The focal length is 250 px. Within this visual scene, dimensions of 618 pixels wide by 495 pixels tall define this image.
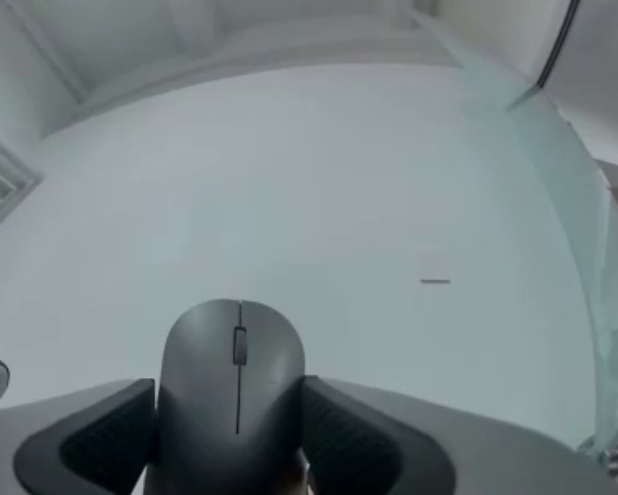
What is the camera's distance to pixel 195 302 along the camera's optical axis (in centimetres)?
63.7

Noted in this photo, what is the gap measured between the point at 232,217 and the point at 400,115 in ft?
2.51

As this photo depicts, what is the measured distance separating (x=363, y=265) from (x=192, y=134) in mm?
842

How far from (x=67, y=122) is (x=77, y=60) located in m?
0.59

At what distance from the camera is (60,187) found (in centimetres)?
82.5

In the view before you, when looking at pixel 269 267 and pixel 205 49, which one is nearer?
pixel 269 267

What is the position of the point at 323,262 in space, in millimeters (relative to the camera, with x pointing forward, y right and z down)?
(699, 41, 40)

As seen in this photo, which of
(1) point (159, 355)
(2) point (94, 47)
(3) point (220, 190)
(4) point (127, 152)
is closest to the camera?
(1) point (159, 355)

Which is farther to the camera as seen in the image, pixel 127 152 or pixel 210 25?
pixel 210 25

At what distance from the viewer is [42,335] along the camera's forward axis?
53.1 cm

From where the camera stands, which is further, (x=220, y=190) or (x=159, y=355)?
(x=220, y=190)

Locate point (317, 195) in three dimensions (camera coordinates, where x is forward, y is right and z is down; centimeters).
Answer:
(79.2, 2.8, -15.9)

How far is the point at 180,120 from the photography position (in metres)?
0.97

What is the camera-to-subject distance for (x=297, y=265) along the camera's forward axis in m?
0.69

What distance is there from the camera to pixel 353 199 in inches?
31.04

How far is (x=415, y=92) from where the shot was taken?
3.423 ft

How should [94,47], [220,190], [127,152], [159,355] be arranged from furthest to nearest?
[94,47], [127,152], [220,190], [159,355]

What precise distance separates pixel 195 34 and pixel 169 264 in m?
1.79

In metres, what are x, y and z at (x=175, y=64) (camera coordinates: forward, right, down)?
(1.481, -0.895, -1.421)

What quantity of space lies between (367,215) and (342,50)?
152.3cm

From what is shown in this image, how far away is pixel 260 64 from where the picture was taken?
1.51 meters

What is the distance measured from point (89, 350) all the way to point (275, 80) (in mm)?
1354

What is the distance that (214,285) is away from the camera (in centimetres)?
66.0
